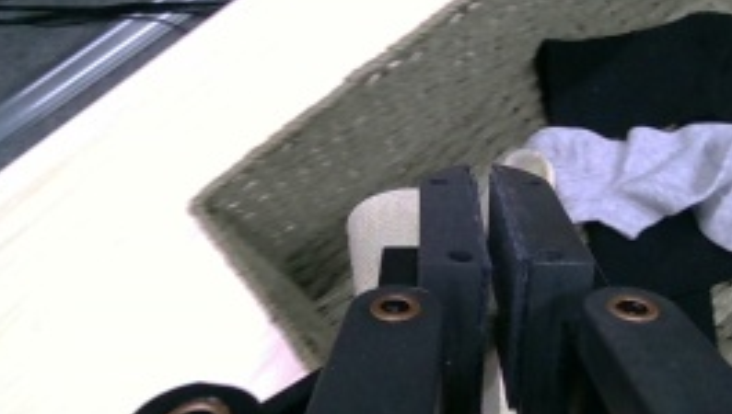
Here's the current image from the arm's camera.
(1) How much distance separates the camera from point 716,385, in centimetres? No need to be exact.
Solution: Close to 6 centimetres.
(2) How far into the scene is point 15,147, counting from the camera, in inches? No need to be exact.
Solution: Roughly 49 inches from the viewpoint.
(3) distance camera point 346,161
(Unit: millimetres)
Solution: The depth is 345 millimetres.
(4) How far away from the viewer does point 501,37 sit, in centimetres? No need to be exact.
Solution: Point 501,37 sits about 34 centimetres away.
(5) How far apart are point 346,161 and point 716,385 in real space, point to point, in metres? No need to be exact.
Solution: 0.29 metres
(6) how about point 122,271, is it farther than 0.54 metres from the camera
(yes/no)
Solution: no
